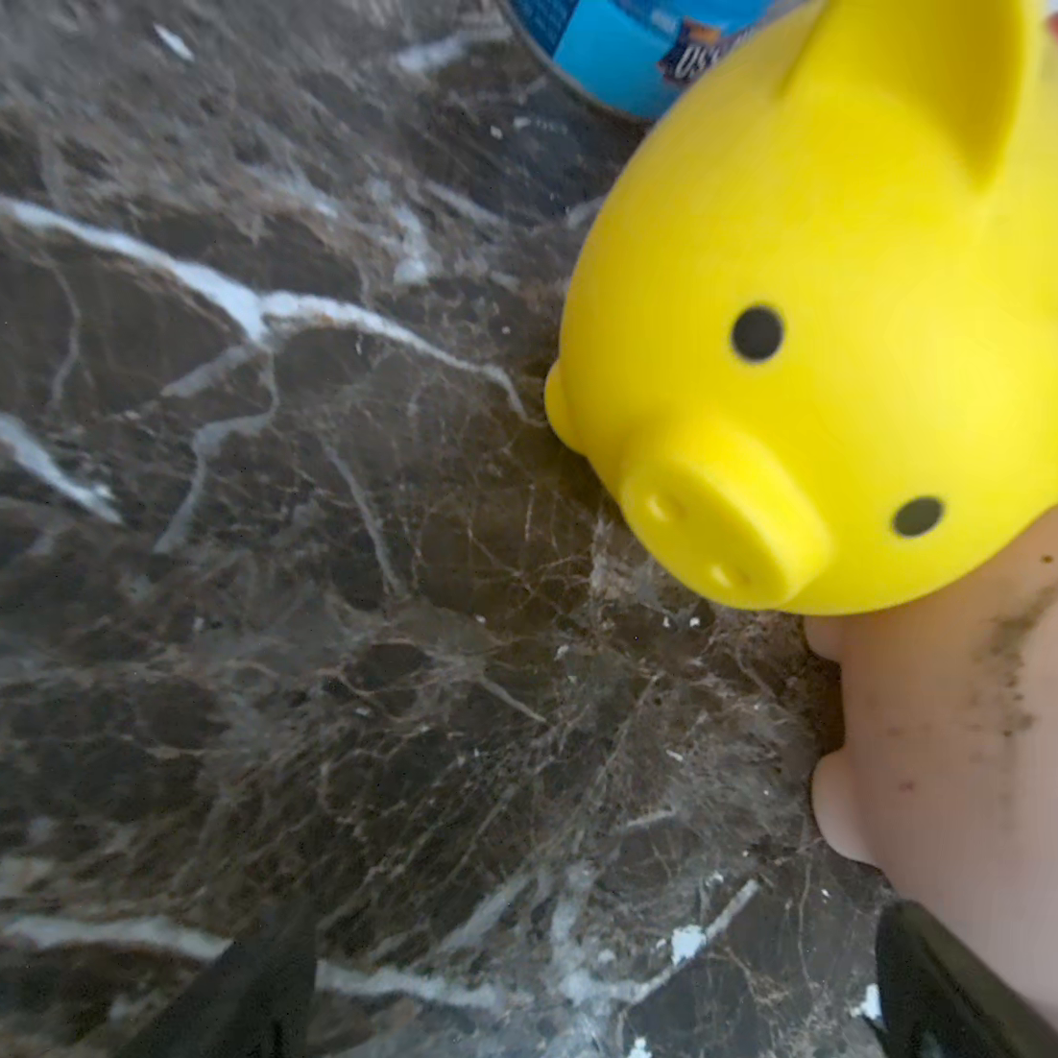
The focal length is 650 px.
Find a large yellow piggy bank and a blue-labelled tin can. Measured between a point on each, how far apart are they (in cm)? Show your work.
Large yellow piggy bank: at (870, 357), depth ≈ 8.9 cm
Blue-labelled tin can: at (627, 50), depth ≈ 17.8 cm
Offset across the image ≈ 11.1 cm
Depth offset = 17.8 - 8.9 = 8.9 cm
Distance = √(offset across the image² + depth offset²) = √(11.1² + 8.9²) = 14.2 cm
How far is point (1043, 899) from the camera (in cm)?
11.8
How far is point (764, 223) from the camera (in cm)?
9.0
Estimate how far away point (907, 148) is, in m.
0.08
